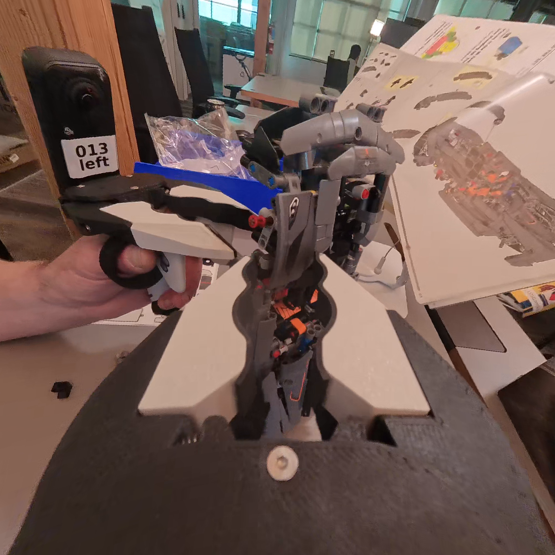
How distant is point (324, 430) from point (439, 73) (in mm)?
522

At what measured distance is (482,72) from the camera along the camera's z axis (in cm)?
34.7

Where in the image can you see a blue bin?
(209,182)

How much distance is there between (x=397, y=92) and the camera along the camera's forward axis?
42.8cm

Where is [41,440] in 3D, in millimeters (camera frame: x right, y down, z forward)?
(-214, 148, 245)

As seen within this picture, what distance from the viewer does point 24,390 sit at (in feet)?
0.897

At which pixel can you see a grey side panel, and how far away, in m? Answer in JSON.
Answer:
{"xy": [291, 226], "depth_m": 0.131}

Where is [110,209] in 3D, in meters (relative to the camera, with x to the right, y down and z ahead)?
(-0.110, -0.045, 0.180)

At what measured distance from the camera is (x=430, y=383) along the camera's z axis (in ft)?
0.219

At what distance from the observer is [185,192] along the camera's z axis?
8.39 inches

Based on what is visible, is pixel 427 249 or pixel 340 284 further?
pixel 427 249

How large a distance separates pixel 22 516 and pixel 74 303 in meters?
0.167

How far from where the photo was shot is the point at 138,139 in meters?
0.974

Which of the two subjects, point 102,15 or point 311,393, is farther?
point 102,15

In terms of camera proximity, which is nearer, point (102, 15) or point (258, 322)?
point (258, 322)

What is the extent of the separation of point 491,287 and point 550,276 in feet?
0.157

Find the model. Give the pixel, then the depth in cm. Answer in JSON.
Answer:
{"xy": [328, 178], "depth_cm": 13.1}

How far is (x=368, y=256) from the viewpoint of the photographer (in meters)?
0.535

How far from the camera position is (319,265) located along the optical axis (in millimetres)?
121

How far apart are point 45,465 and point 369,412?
1.013ft
